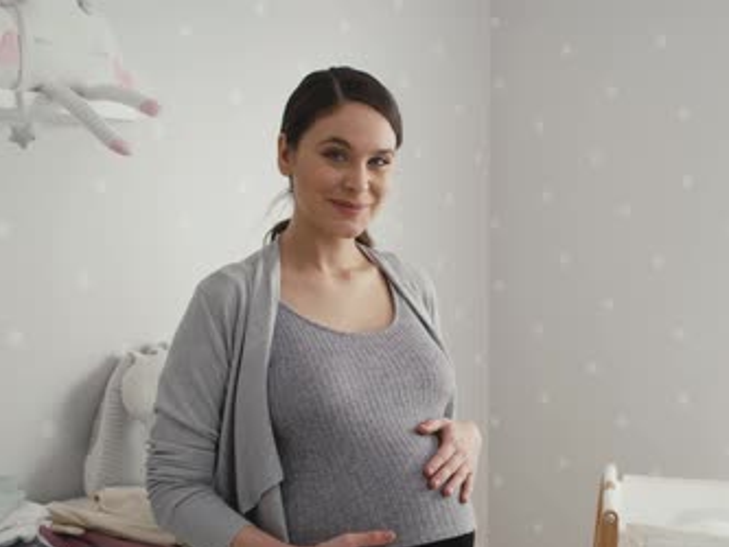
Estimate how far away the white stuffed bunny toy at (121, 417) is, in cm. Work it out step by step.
Edge pixels: (141, 344), (114, 486)
Physical size ≈ 22.5 cm
Apparent size = √((141 - 114)² + (486 - 344)²) = 145 px
Focal length ≈ 1220 px
Distance from the camera = focal length · physical size / apparent size = 1220 · 22.5 / 145 = 189.3 cm
